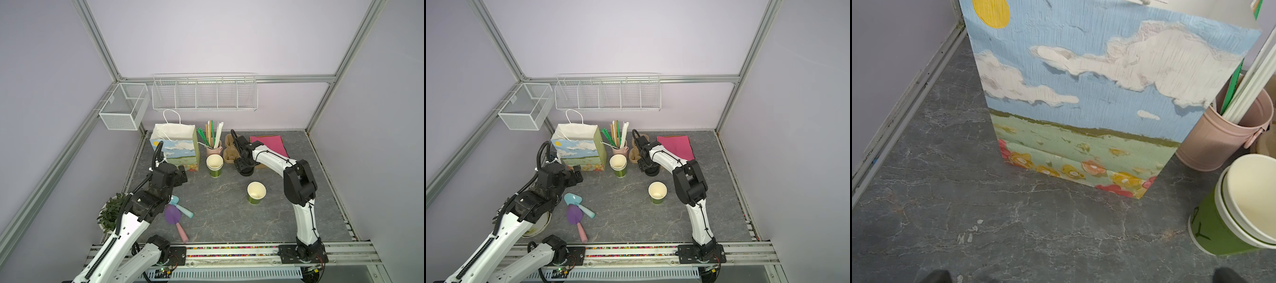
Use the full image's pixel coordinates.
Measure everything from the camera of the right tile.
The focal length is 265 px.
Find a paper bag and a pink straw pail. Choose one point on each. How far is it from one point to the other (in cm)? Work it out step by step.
Paper bag: at (1086, 87), depth ≈ 23.3 cm
Pink straw pail: at (1221, 132), depth ≈ 34.5 cm
Difference in the image plane ≈ 18.3 cm
Depth difference = 34.5 - 23.3 = 11.2 cm
Total distance = sqrt(difference in the image plane^2 + depth difference^2) = sqrt(18.3^2 + 11.2^2) = 21.5 cm
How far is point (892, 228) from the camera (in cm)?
33.8
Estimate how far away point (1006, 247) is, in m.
0.34
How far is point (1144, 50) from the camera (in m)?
0.19
